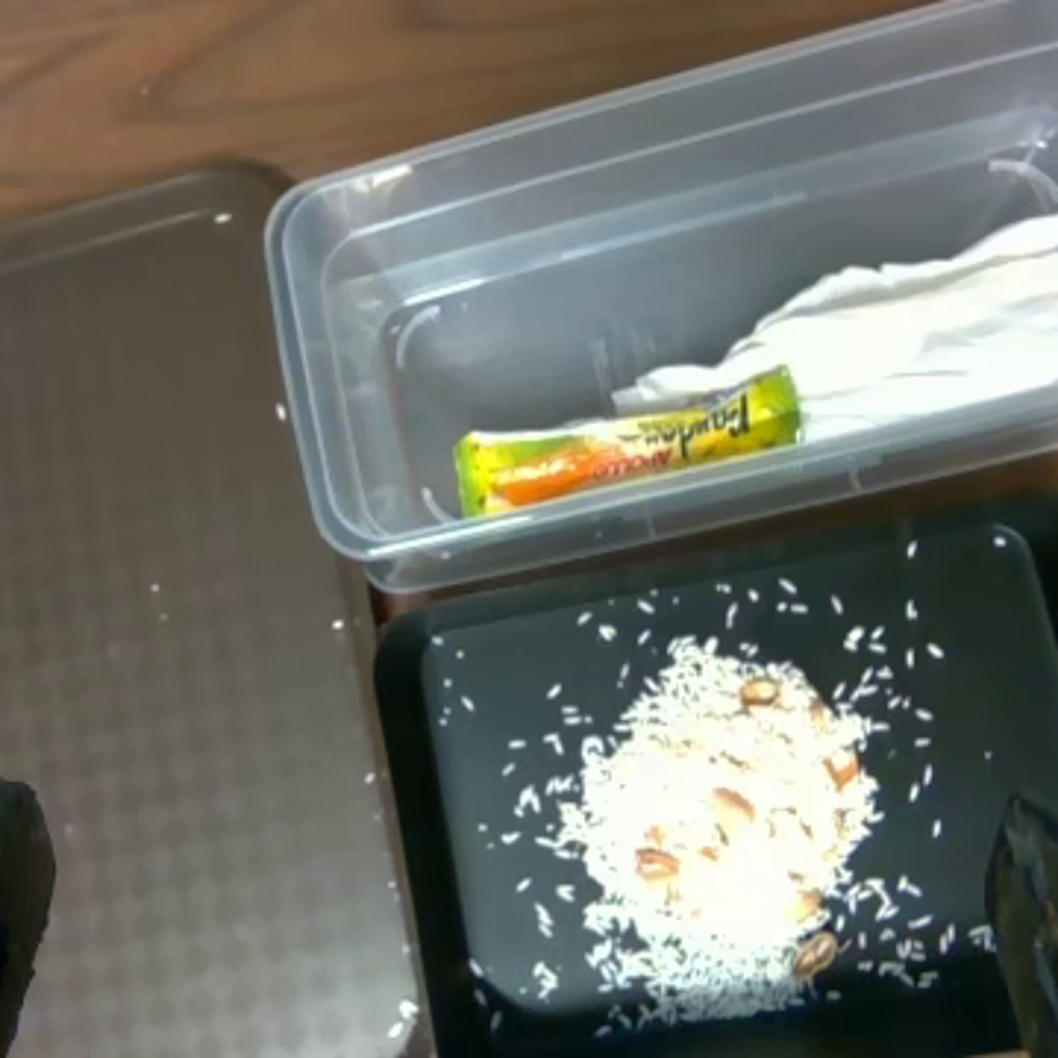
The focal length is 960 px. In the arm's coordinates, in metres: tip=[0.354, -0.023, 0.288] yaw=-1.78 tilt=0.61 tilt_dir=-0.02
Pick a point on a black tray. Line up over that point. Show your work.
Black tray: at (1033, 692)
Going straight down, the gripper lands at: (607, 733)
Gap right in the picture ≈ 0.162 m
Gap up in the picture ≈ 0.016 m
Picture right, in the arm's axes = (cos(yaw), sin(yaw)) = (cos(-1.78), sin(-1.78)) = (-0.208, -0.978)
Picture up, in the arm's axes = (-sin(yaw), cos(yaw)) = (0.978, -0.208)
Move = gap right · picture right + gap up · picture up = 0.162 · (-0.208, -0.978) + 0.016 · (0.978, -0.208) = (-0.018, -0.162) m
New position = tip + move = (0.354, -0.023) + (-0.018, -0.162) = (0.336, -0.185) m
Distance to move = √((-0.018)² + (-0.162)²) = 0.163 m
Lined up already (within 0.02 m)? 0.163 ≥ 0.02, so no
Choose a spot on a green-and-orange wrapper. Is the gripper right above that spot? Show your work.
Green-and-orange wrapper: at (518, 468)
Going straight down, the gripper lands at: (607, 733)
Gap right in the picture ≈ -0.032 m
Gap up in the picture ≈ 0.102 m
Picture right, in the arm's axes = (cos(yaw), sin(yaw)) = (cos(-1.78), sin(-1.78)) = (-0.208, -0.978)
Picture up, in the arm's axes = (-sin(yaw), cos(yaw)) = (0.978, -0.208)
Move = gap right · picture right + gap up · picture up = -0.032 · (-0.208, -0.978) + 0.102 · (0.978, -0.208) = (0.106, 0.010) m
New position = tip + move = (0.354, -0.023) + (0.106, 0.010) = (0.460, -0.013) m
Distance to move = √(0.106² + 0.010²) = 0.106 m
Lined up (within 0.02 m)? 0.106 ≥ 0.02, so no
